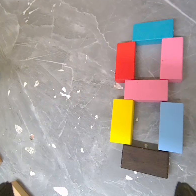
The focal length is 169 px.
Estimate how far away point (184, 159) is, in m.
0.220
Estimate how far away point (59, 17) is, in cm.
35.5
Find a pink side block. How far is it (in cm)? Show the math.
Location: (171, 60)
Edges: (170, 82), (172, 37)
Size in pixels = √((172 − 170)² + (82 − 37)²) = 45 px
Actual size ≈ 6.2 cm
Depth = focal length × actual size ÷ size in pixels = 169 × 6.2 ÷ 45 = 23.3 cm
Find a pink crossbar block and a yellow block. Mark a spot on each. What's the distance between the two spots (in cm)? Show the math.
Pink crossbar block: pixel (145, 90), depth ≈ 24.4 cm
Yellow block: pixel (122, 122), depth ≈ 24.4 cm
Difference across the image ≈ 5.3 cm
Depth difference = 24.4 − 24.4 = 0.0 cm
Total distance = √(difference across the image² + depth difference²) = √(5.3² + 0.0²) = 5.3 cm
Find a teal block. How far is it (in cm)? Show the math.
Location: (153, 30)
Edges: (151, 22), (155, 43)
Size in pixels = √((155 − 151)² + (43 − 22)²) = 21 px
Actual size ≈ 3.2 cm
Depth = focal length × actual size ÷ size in pixels = 169 × 3.2 ÷ 21 = 25.8 cm
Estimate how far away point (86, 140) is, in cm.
27.2
